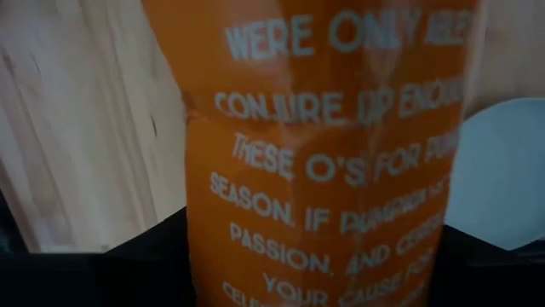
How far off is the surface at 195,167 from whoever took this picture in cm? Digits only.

6.4

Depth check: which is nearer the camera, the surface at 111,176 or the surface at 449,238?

surface at 449,238

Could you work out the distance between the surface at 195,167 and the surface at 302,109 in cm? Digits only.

2.9

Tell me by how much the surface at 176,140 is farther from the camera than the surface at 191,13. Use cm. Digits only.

25.9

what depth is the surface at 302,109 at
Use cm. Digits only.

5.1

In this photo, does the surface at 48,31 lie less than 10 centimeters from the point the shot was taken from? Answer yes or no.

No.

